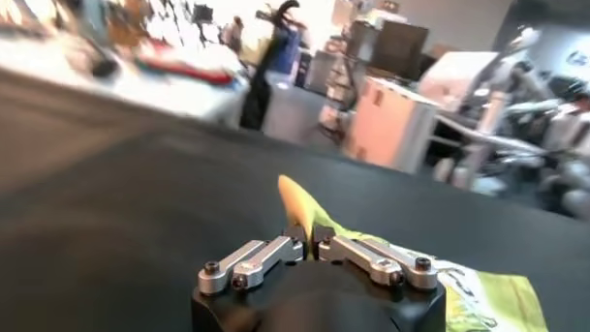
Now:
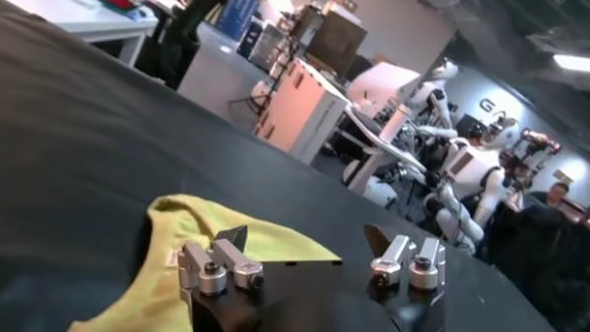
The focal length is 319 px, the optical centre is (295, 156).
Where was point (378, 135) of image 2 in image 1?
[477, 130]
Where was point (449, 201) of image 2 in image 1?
[580, 180]
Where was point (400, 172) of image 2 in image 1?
[505, 161]
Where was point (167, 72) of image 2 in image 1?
[252, 121]
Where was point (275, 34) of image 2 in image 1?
[326, 57]
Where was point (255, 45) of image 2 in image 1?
[308, 73]
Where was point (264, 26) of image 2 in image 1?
[313, 53]
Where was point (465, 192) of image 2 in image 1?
out of view
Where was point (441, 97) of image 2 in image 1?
[528, 68]
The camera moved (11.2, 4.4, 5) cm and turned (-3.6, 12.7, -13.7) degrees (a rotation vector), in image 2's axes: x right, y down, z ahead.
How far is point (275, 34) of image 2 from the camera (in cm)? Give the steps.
Same point in image 1: (326, 57)
Lens distortion: small
With the camera's turn undone = (326, 57) rotated by (3.6, -12.7, 13.7) degrees = (281, 37)
Disparity in x = 281 − 275 = 6 px, too small to triangulate
Depth ≈ 607.7 cm
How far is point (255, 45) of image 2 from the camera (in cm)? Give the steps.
Same point in image 1: (308, 73)
Lens distortion: small
With the camera's turn undone = (308, 73) rotated by (3.6, -12.7, 13.7) degrees = (259, 48)
Disparity in x = 259 − 255 = 4 px, too small to triangulate
Depth ≈ 620.1 cm
